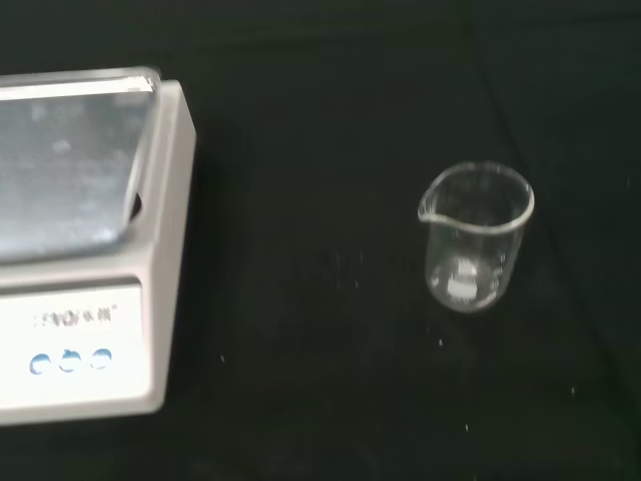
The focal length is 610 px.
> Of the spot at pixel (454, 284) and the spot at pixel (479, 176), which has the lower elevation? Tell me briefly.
It's the spot at pixel (454, 284).
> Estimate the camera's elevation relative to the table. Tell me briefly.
It's 0.311 m up.
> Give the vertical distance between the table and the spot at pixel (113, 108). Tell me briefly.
It's 0.069 m up.
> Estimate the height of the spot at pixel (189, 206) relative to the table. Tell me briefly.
It's 0.000 m up.
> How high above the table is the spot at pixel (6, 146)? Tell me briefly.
Its height is 0.069 m.
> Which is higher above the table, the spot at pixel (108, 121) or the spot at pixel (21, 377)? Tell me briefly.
It's the spot at pixel (108, 121).
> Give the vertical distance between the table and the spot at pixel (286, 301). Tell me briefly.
Its height is 0.000 m.
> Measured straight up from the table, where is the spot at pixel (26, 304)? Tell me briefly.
Its height is 0.049 m.
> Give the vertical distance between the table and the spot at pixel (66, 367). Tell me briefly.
Its height is 0.034 m.
